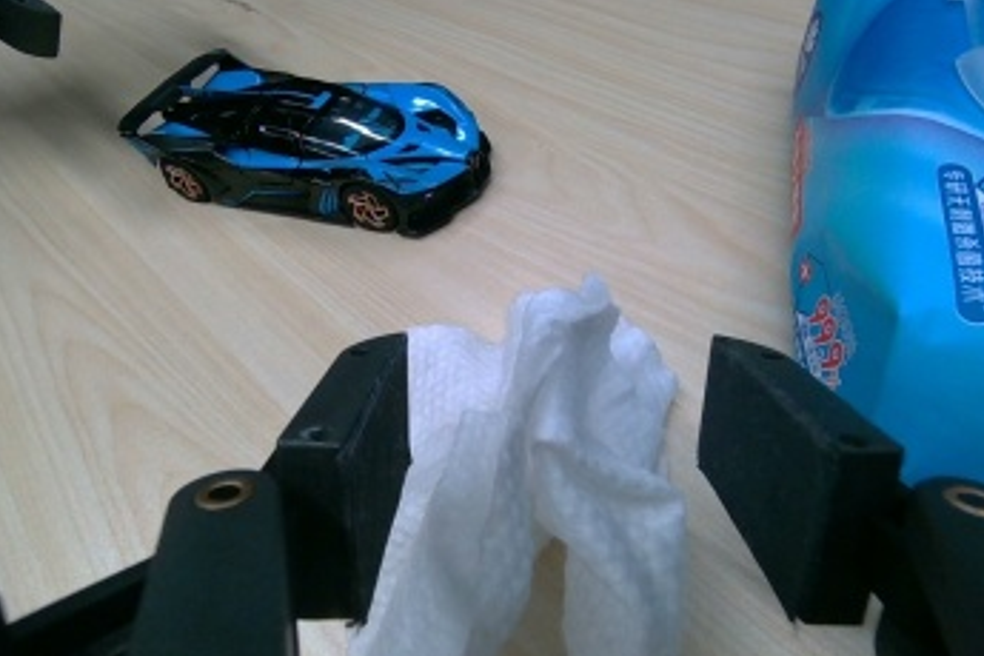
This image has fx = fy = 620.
The white tissue at pixel (x=540, y=409) is at a depth of 0.11 m.
Tip to tip, the car at pixel (x=363, y=155) measures about 0.15 m.
The car at pixel (x=363, y=155) sits 0.23 m from the camera.
